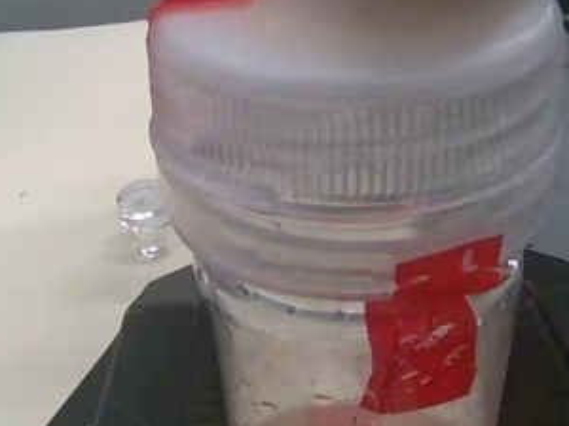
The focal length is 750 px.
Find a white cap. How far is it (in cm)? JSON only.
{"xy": [338, 89], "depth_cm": 5.8}
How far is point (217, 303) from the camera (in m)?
0.074
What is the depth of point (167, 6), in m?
0.069
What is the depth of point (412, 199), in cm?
6.1
